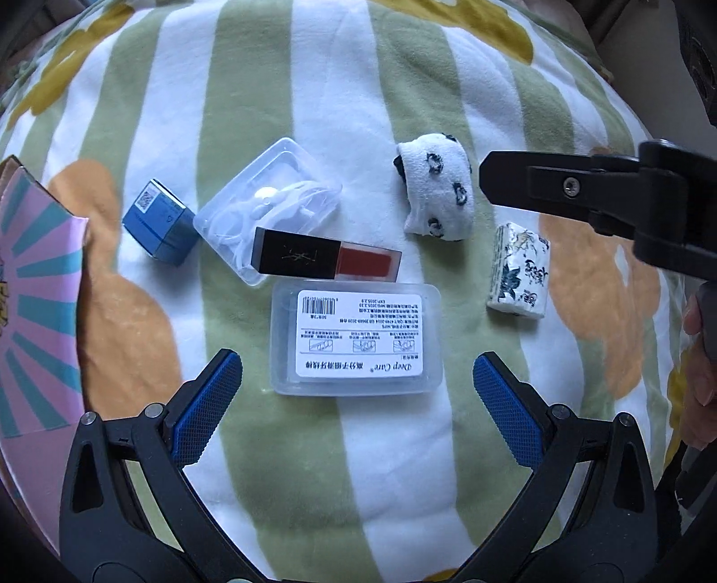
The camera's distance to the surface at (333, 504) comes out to 13 centimetres.
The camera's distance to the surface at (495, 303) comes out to 17 centimetres.
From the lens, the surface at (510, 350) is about 17 centimetres away.
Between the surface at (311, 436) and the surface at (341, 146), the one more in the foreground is the surface at (311, 436).
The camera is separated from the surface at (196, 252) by 15 centimetres.
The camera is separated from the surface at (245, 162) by 16 centimetres.
